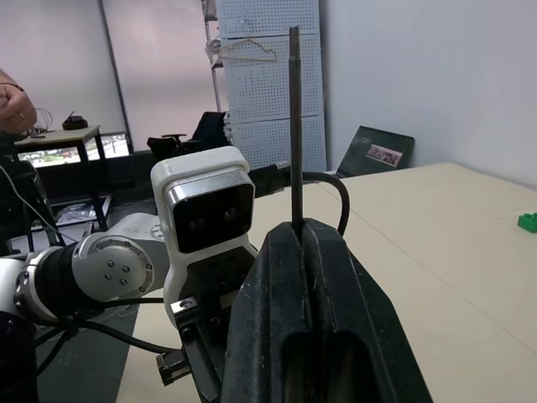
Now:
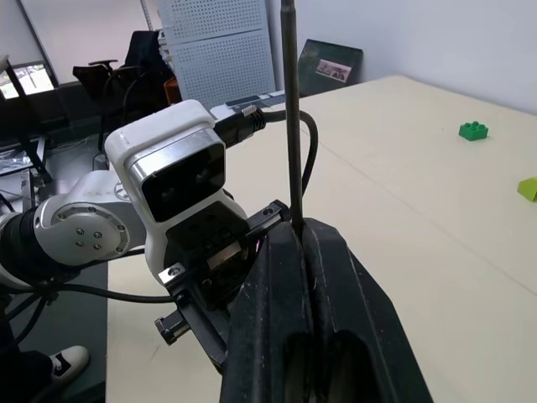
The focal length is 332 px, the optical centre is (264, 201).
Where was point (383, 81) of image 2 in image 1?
[435, 167]
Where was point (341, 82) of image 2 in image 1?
[391, 166]
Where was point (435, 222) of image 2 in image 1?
[487, 316]
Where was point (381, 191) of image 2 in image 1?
[425, 274]
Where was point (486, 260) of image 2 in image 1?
out of view
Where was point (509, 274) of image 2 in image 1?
out of view
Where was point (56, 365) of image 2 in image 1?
out of view
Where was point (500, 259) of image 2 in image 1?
out of view
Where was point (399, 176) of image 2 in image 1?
[447, 261]
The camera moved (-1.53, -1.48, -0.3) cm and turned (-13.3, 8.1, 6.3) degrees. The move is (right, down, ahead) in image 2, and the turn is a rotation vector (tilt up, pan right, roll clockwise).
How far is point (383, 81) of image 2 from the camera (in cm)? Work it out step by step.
Same point in image 1: (435, 167)
Lens distortion: small
With the camera's turn undone = (435, 167) rotated by (13.3, -8.1, -6.3) degrees = (378, 74)
Shift in y = 74 - 81 = -7 px, too small to triangulate
Depth ~ 84.1 cm
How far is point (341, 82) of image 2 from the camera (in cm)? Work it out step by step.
Same point in image 1: (391, 166)
Lens distortion: small
With the camera's turn undone = (391, 166) rotated by (13.3, -8.1, -6.3) degrees = (336, 76)
Shift in y = 76 - 82 = -6 px, too small to triangulate
Depth ~ 101.7 cm
